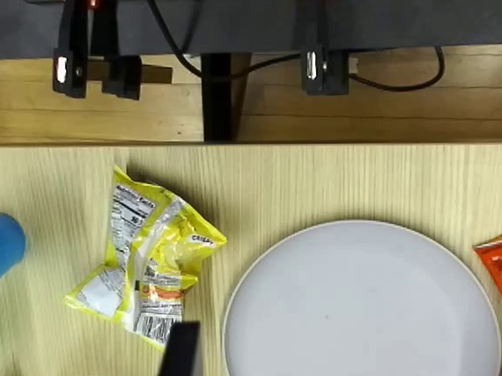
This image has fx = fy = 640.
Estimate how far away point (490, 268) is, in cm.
56.9
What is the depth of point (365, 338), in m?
0.63
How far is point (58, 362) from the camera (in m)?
0.70
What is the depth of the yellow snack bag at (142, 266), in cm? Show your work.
Real size: about 13.0 cm
Endpoints: (118, 322), (174, 195)
Size in pixels = sqrt((174 - 118)^2 + (322 - 195)^2) = 139 px
Depth = focal length * real size / size in pixels = 640 * 13.0 / 139 = 59.9 cm
